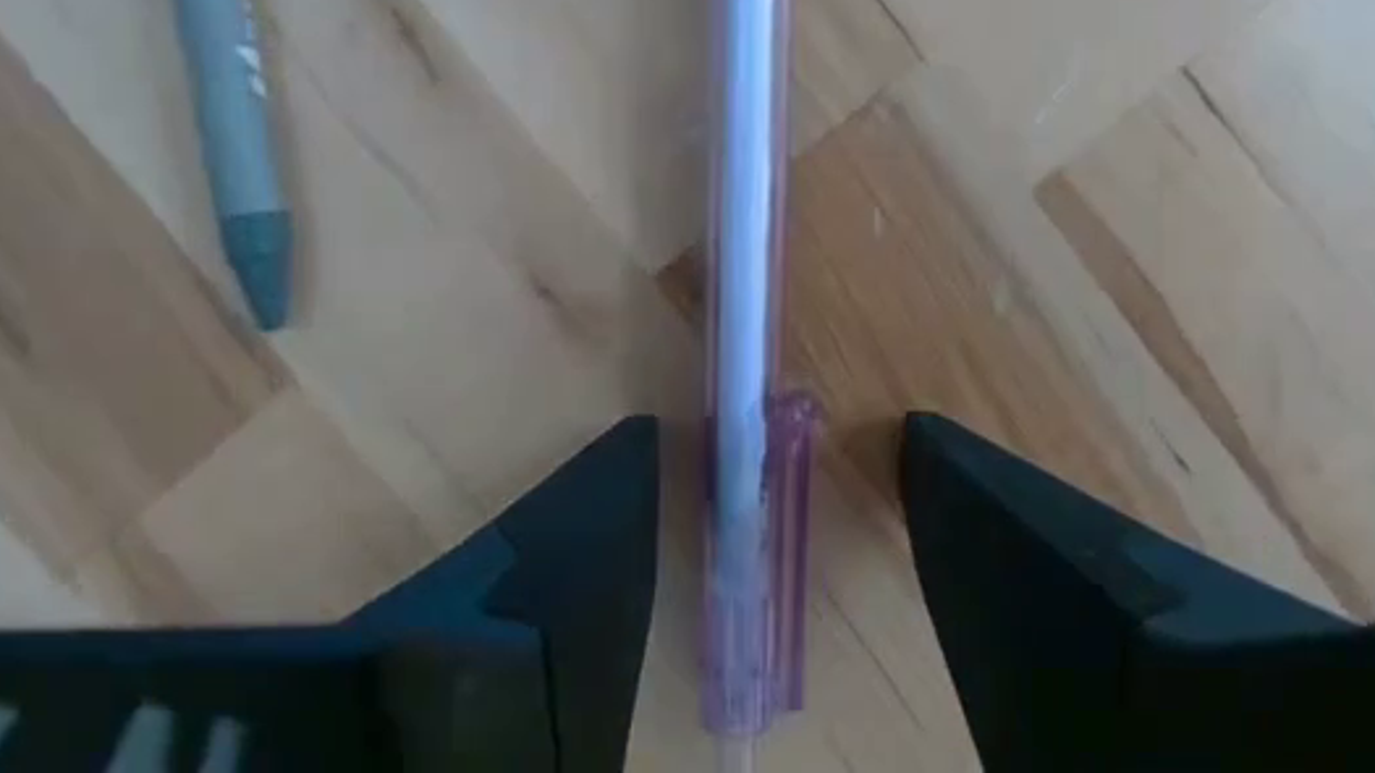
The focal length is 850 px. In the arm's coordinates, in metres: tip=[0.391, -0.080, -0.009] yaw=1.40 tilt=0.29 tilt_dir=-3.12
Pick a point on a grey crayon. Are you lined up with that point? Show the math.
Grey crayon: pixel (221, 66)
Spot straight below the gripper: (794, 446)
Gap right in the picture ≈ -0.070 m
Gap up in the picture ≈ 0.048 m
Picture right, in the arm's axes = (cos(yaw), sin(yaw)) = (cos(1.40), sin(1.40)) = (0.170, 0.985)
Picture up, in the arm's axes = (-sin(yaw), cos(yaw)) = (-0.985, 0.170)
Move = gap right × picture right + gap up × picture up = -0.070 × (0.170, 0.985) + 0.048 × (-0.985, 0.170) = (-0.059, -0.061) m
Target = tip + move = (0.391, -0.080) + (-0.059, -0.061) = (0.332, -0.141) m
Distance to move = √((-0.059)² + (-0.061)²) = 0.085 m
Lined up (within 0.02 m)? 0.085 ≥ 0.02, so no
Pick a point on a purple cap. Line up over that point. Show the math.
Purple cap: pixel (787, 577)
Spot straight below the gripper: (794, 446)
Gap right in the picture ≈ -0.001 m
Gap up in the picture ≈ -0.016 m
Picture right, in the arm's axes = (cos(yaw), sin(yaw)) = (cos(1.40), sin(1.40)) = (0.170, 0.985)
Picture up, in the arm's axes = (-sin(yaw), cos(yaw)) = (-0.985, 0.170)
Move = gap right × picture right + gap up × picture up = -0.001 × (0.170, 0.985) + (-0.016) × (-0.985, 0.170) = (0.016, -0.004) m
Target = tip + move = (0.391, -0.080) + (0.016, -0.004) = (0.407, -0.084) m
Distance to move = √(0.016² + (-0.004)²) = 0.016 m
Already lined up (within 0.02 m)? 0.016 < 0.02, so yes
